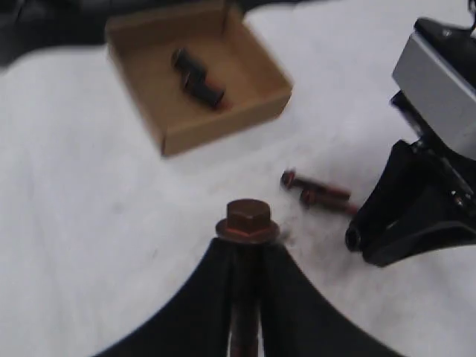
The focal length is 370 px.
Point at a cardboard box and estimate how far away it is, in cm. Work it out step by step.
Location: (143, 40)
Endpoints: (130, 91), (259, 44)
Span in pixels = sqrt((259 - 130)**2 + (91 - 44)**2) = 137 px
Physical span ~ 16.1 cm
Depth = focal length * physical span / span in pixels = 370 * 16.1 / 137 = 43.5 cm
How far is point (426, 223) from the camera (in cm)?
22.2
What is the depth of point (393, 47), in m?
0.518
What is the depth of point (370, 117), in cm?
43.7
